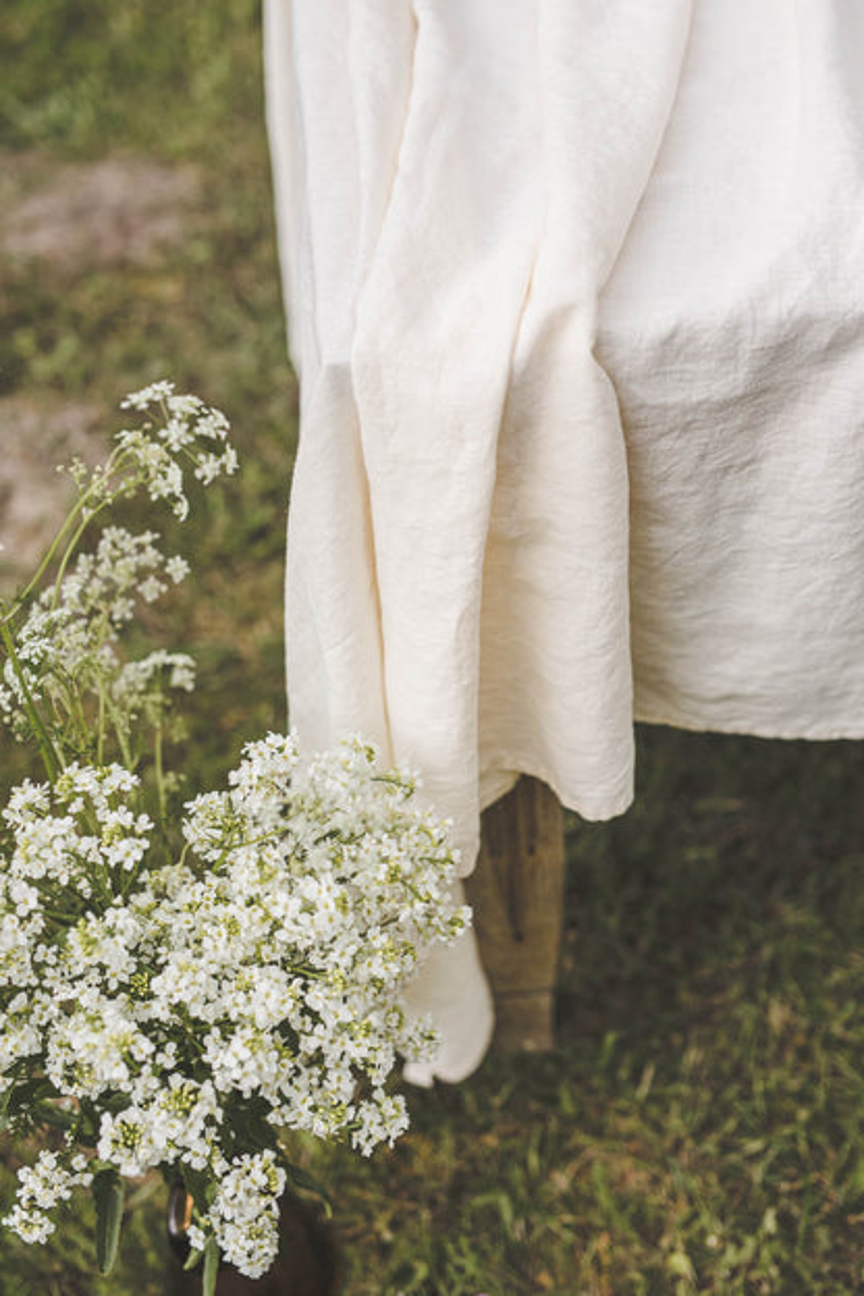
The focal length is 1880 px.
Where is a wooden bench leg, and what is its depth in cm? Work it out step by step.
Position in the image: (520, 912)
Endpoints: (520, 1049), (524, 777)
Size in pixels = sqrt((524 - 520)^2 + (1049 - 777)^2) = 272 px
Physical size ≈ 19.8 cm
Depth = focal length * physical size / size in pixels = 1880 * 19.8 / 272 = 136.9 cm
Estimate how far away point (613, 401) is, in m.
1.062
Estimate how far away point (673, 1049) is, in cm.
147.7
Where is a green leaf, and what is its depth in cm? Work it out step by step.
Position in the image: (106, 1216)
Endpoints: (106, 1272), (109, 1170)
Size in pixels = sqrt((109 - 106)^2 + (1272 - 1170)^2) = 102 px
Physical size ≈ 5.6 cm
Depth = focal length * physical size / size in pixels = 1880 * 5.6 / 102 = 103.2 cm
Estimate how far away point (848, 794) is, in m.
1.626
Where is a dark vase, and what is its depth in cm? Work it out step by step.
Position in the image: (289, 1265)
Endpoints: (169, 1236), (337, 1265)
Size in pixels = sqrt((337 - 169)^2 + (1265 - 1236)^2) = 170 px
Physical size ≈ 11.6 cm
Depth = focal length * physical size / size in pixels = 1880 * 11.6 / 170 = 128.3 cm
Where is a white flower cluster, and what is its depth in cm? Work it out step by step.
Position in the image: (177, 443)
Endpoints: (148, 387), (187, 511)
Size in pixels = sqrt((187 - 148)^2 + (511 - 387)^2) = 130 px
Physical size ≈ 7.7 cm
Depth = focal length * physical size / size in pixels = 1880 * 7.7 / 130 = 111.4 cm
